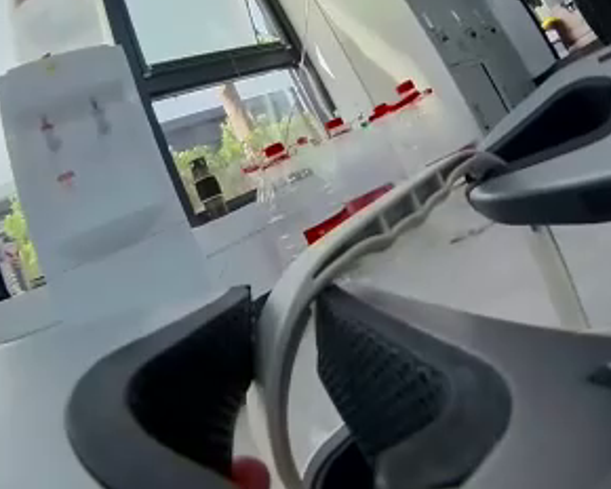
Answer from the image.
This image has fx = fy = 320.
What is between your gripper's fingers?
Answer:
A pale, curved plastic strip or handle
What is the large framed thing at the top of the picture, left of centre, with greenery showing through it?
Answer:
It is a window with a dark frame.
What is the distance between the camera and the thin pale handle at column 390, row 211?
Answer:
Approximately 128 mm
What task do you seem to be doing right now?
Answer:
Gripping a curved pale handle
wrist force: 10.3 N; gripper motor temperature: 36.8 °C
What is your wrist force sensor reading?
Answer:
10.3 N
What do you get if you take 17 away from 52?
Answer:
35
